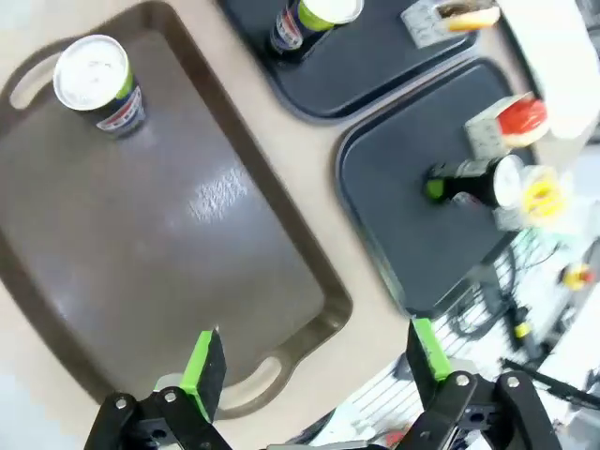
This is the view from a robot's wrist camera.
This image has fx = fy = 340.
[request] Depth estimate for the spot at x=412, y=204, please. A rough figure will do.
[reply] Roughly 39 centimetres.
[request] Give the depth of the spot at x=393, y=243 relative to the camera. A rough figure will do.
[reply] It's about 39 centimetres away.
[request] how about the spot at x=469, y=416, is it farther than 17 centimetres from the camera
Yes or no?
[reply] no
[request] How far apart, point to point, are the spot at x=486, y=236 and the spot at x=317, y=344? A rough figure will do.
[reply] approx 29 centimetres
